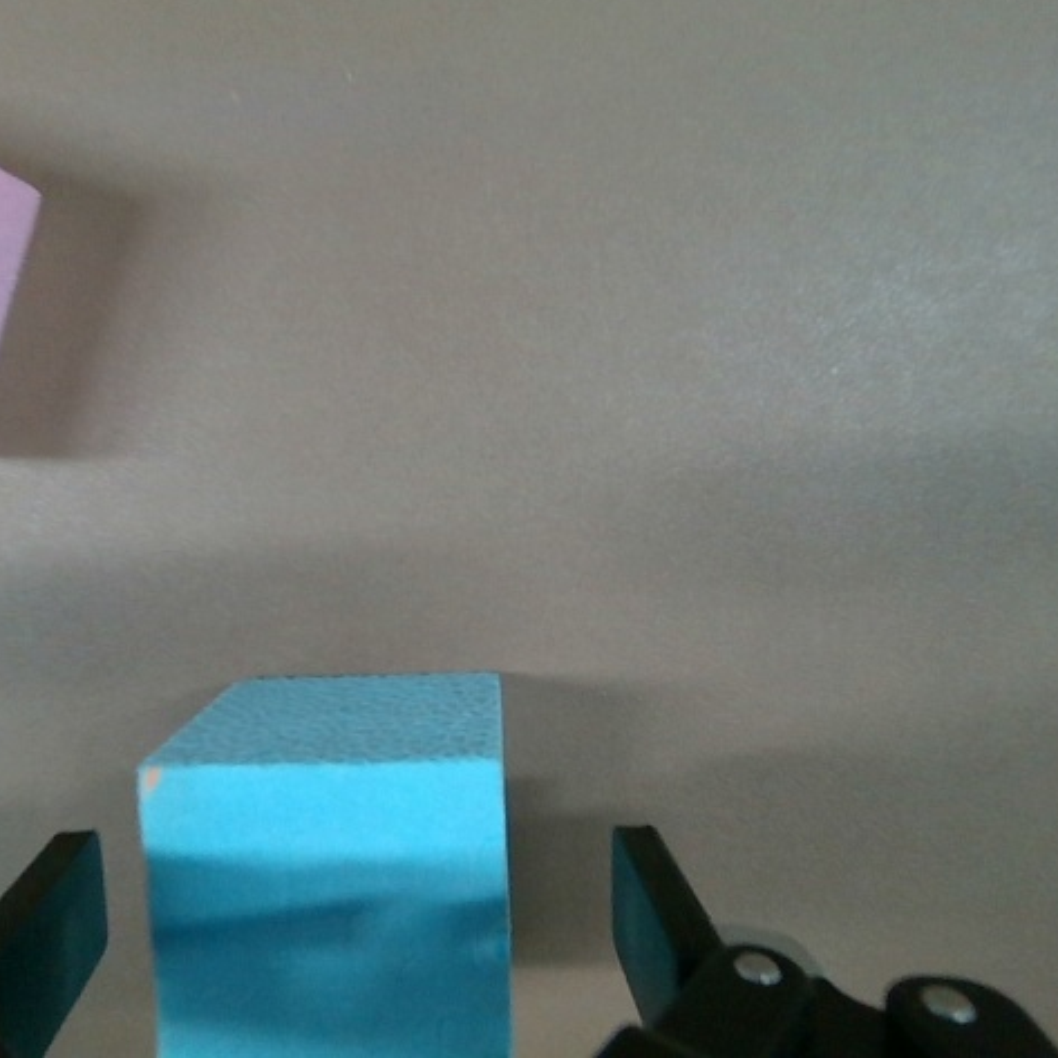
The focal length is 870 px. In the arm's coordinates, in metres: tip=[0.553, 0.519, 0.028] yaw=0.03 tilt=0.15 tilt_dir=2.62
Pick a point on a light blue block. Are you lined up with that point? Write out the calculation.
Light blue block: at (325, 857)
Where the gripper would land: (360, 839)
Offset right in the picture ~ 0.002 m
Offset up in the picture ~ 0.013 m (measured in the arm's xy plane; from this camera angle, the point appears below the landing spot)
Picture right, in the arm's axes = (cos(yaw), sin(yaw)) = (cos(0.03), sin(0.03)) = (1.000, 0.030)
Picture up, in the arm's axes = (-sin(yaw), cos(yaw)) = (-0.030, 1.000)
Move = offset right * picture right + offset up * picture up = 0.002 * (1.000, 0.030) + 0.013 * (-0.030, 1.000) = (0.002, 0.013) m
Target = tip + move = (0.553, 0.519) + (0.002, 0.013) = (0.555, 0.532) m
Length of the move = sqrt(0.002**2 + 0.013**2) = 0.013 m
Lined up (within 0.02 m)? 0.013 < 0.02, so yes
